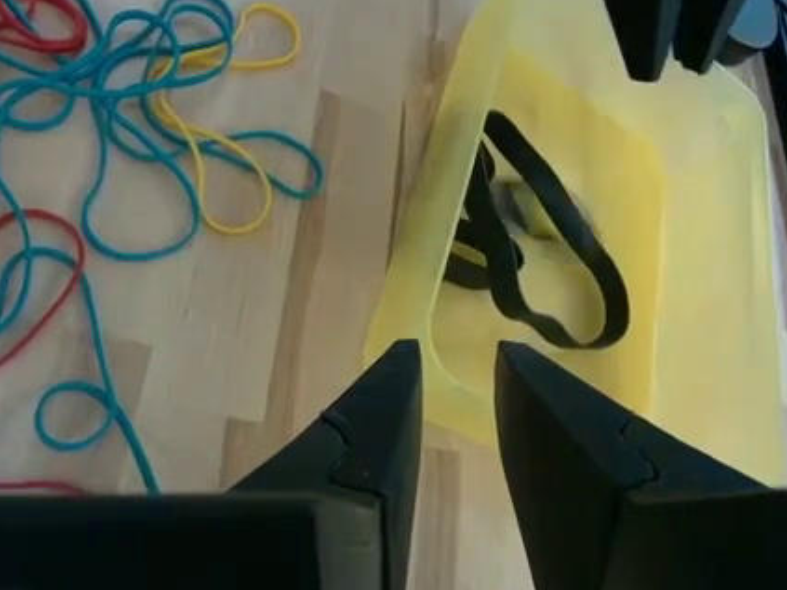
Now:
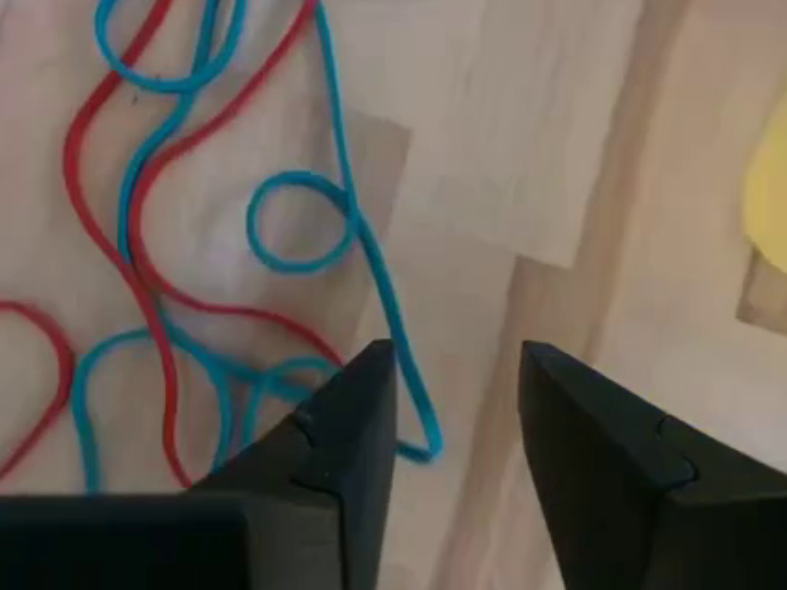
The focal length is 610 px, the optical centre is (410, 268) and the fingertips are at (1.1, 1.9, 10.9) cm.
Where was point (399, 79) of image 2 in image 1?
[140, 315]
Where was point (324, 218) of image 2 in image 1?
[91, 410]
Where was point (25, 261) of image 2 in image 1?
out of view
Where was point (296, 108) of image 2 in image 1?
[68, 341]
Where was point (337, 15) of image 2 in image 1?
[96, 279]
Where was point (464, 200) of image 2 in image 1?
[188, 386]
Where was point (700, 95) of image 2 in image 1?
[331, 307]
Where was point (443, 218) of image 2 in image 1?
[176, 400]
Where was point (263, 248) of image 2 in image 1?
[47, 435]
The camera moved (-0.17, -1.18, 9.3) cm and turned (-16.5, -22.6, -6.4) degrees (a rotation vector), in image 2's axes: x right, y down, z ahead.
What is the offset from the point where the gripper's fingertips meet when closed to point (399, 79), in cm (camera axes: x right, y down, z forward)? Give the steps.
In image 1: (140, 315)
Lens distortion: small
Corrected for the turn = (140, 315) rotated by (16.5, 22.6, 6.4) degrees = (401, 123)
Parallax in y = 123 - 79 = 44 px
Pixels from centre = 123 - 268 = -145 px
Depth = (focal length * move down - pixels from centre * move ahead) / parallax = (610 * (-1.18) - (-145) * 9.3) / 44 = (-719.8 - (-1348.5)) / 44 = 628.7 / 44 = 14.3 cm
Right of the camera = (x - centre x) * depth / focal length = (399 - 410) * 14.3 / 610 = -0.3 cm
Down from the camera = (y - centre y) * depth / focal length = (79 - 268) * 14.3 / 610 = -4.4 cm
From the fingertips = (right, down, depth) - fingertips = (-0.3, -4.4, 14.3) - (1.1, 1.9, 10.9) = (-1.4, -6.3, 3.4) cm
If I closed now, would that point be between the fingertips? no
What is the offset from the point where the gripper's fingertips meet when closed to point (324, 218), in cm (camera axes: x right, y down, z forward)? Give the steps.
In image 1: (91, 410)
Lens distortion: small, but there's too little parallax to triangulate reliably
Depth by eye: about 13.3 cm
Right of the camera = (x - centre x) * depth / focal length = (324 - 410) * 13.3 / 610 = -1.9 cm
Down from the camera = (y - centre y) * depth / focal length = (218 - 268) * 13.3 / 610 = -1.1 cm
From the fingertips = (right, down, depth) - fingertips = (-1.9, -1.1, 13.3) - (1.1, 1.9, 10.9) = (-3.0, -3.0, 2.4) cm
If I closed now, would that point be between the fingertips? no
